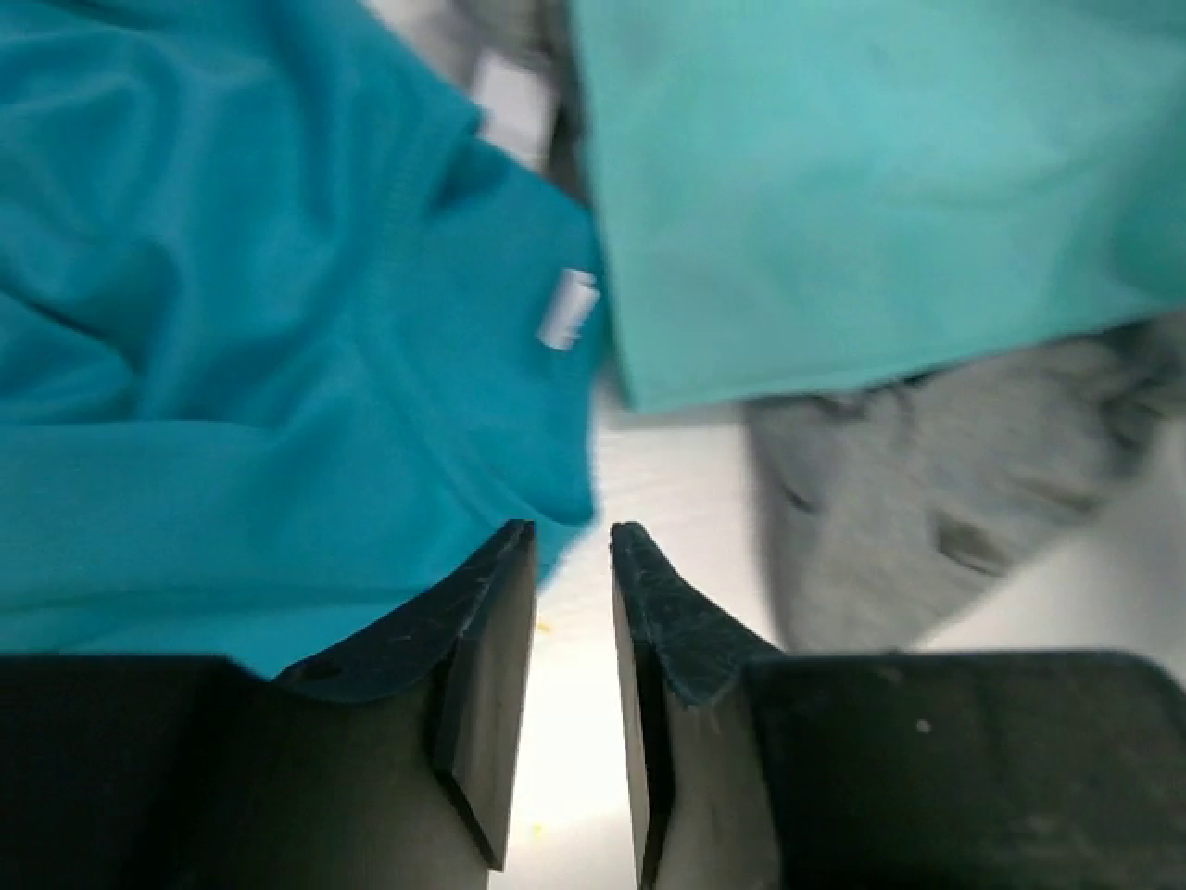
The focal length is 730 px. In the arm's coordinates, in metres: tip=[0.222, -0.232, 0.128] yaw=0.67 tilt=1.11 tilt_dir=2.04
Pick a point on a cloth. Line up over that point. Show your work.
Cloth: pixel (282, 390)
Going straight down, the gripper lands at: (490, 551)
Offset right in the image: about -0.061 m
Offset up in the image: about 0.046 m
Image right, in the arm's axes = (cos(yaw), sin(yaw)) = (cos(0.67), sin(0.67)) = (0.784, 0.621)
Image up, in the arm's axes = (-sin(yaw), cos(yaw)) = (-0.621, 0.784)
Move = offset right * image right + offset up * image up = -0.061 * (0.784, 0.621) + 0.046 * (-0.621, 0.784) = (-0.076, -0.002) m
New position = tip + move = (0.222, -0.232) + (-0.076, -0.002) = (0.146, -0.234) m
Length of the move = sqrt((-0.076)^2 + (-0.002)^2) = 0.076 m
Lined up to begin with (within 0.02 m)? 0.076 >= 0.02, so no
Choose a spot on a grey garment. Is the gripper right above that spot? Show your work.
Grey garment: pixel (908, 492)
Going straight down, the gripper lands at: (490, 551)
Offset right in the image: about 0.176 m
Offset up in the image: about 0.026 m
Image right, in the arm's axes = (cos(yaw), sin(yaw)) = (cos(0.67), sin(0.67)) = (0.784, 0.621)
Image up, in the arm's axes = (-sin(yaw), cos(yaw)) = (-0.621, 0.784)
Move = offset right * image right + offset up * image up = 0.176 * (0.784, 0.621) + 0.026 * (-0.621, 0.784) = (0.122, 0.130) m
New position = tip + move = (0.222, -0.232) + (0.122, 0.130) = (0.344, -0.102) m
Length of the move = sqrt(0.122^2 + 0.130^2) = 0.178 m
Lined up (within 0.02 m)? 0.178 >= 0.02, so no
